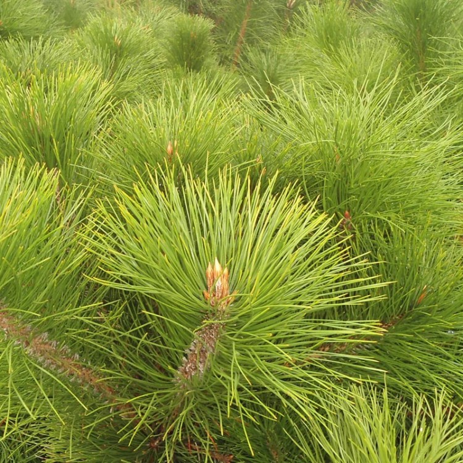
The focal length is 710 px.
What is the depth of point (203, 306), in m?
0.567
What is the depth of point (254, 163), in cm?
76.1
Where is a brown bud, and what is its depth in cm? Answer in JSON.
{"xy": [209, 278], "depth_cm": 56.3}
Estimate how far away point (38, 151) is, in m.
0.758
